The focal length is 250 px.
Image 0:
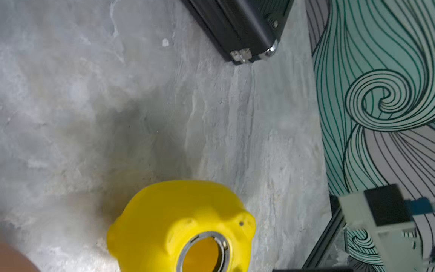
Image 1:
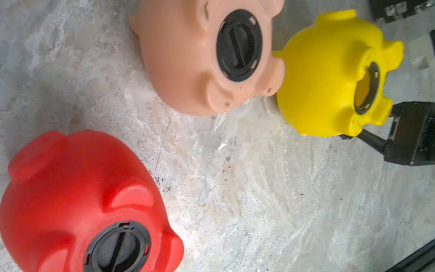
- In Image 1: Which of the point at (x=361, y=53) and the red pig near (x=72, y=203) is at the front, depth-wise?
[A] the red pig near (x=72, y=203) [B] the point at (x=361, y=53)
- A
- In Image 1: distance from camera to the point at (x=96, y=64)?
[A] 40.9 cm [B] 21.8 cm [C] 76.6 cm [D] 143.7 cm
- B
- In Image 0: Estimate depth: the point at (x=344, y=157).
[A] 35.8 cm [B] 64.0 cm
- B
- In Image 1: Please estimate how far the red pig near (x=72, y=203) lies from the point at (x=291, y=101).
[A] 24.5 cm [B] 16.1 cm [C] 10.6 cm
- A
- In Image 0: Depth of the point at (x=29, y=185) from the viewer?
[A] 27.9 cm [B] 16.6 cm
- B
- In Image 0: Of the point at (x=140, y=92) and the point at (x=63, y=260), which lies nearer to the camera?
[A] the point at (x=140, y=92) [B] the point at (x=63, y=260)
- B
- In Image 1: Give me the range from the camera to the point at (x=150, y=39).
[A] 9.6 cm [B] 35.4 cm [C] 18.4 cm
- C
